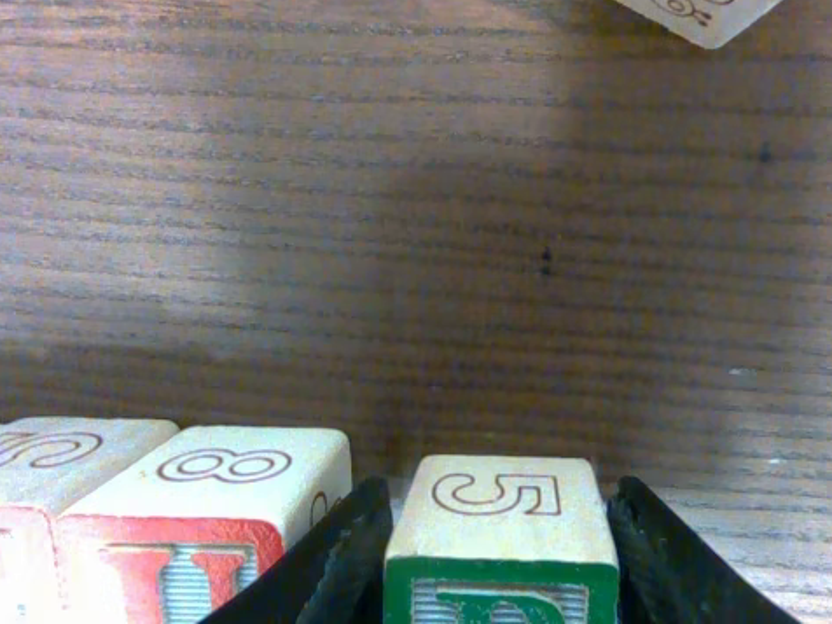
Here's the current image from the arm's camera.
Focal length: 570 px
Input: Suppose an object were set at the exact midpoint of the block at <500, 551> and the cube at <11, 476>. Would it show up left of the block at <500, 551> in the image?
Output: yes
Input: Which horizontal direction in the camera image points from the block at <500, 551> toward the cube at <11, 476>: left or right?
Output: left
